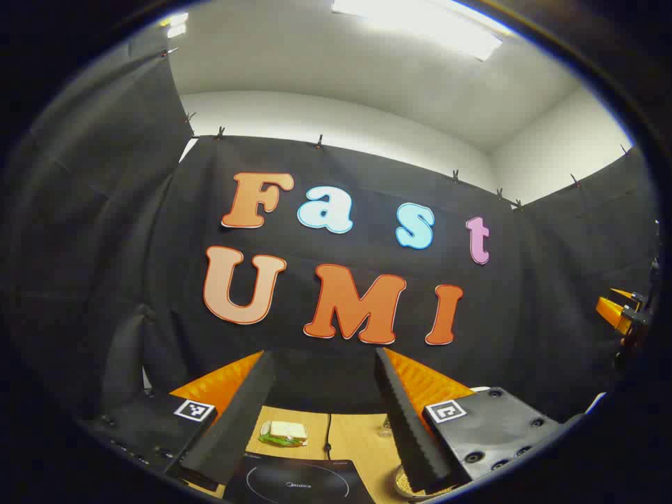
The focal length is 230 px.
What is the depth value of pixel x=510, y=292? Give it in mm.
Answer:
734 millimeters
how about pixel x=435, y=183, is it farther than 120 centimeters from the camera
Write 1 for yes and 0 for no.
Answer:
0
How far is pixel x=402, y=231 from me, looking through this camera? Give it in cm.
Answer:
77.4 centimeters
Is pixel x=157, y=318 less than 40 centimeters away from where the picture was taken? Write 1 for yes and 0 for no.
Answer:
0
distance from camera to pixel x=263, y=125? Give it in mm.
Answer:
1262 millimeters
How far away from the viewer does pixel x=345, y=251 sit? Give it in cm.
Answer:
72.9 centimeters
